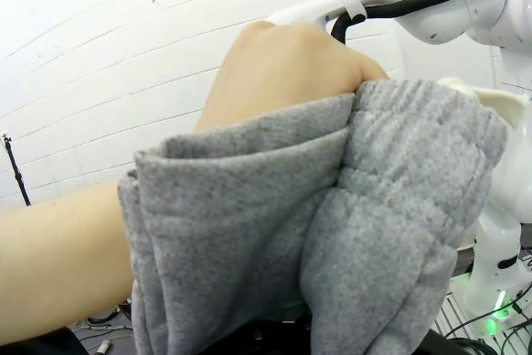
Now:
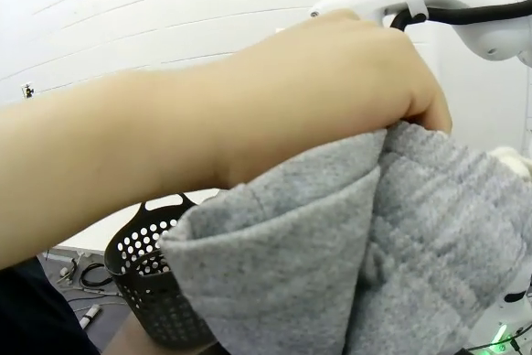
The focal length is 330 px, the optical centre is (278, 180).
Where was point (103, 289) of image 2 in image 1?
[110, 324]
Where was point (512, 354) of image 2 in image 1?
[516, 317]
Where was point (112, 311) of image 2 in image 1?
[123, 345]
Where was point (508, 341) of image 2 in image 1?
[510, 306]
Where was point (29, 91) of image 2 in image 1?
[7, 139]
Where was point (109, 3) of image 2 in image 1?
[71, 42]
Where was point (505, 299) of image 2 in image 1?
[499, 266]
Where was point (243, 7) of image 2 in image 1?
[202, 27]
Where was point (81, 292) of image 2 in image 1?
[89, 330]
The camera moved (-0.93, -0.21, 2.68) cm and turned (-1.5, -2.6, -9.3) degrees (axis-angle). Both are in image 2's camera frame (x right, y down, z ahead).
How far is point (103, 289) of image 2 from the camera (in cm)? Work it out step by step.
Match in image 1: (110, 324)
Lens distortion: too large to triangulate
Depth ~ 184.8 cm
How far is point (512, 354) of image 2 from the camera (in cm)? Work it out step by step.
Match in image 1: (516, 317)
Lens distortion: too large to triangulate
Depth ~ 55.1 cm
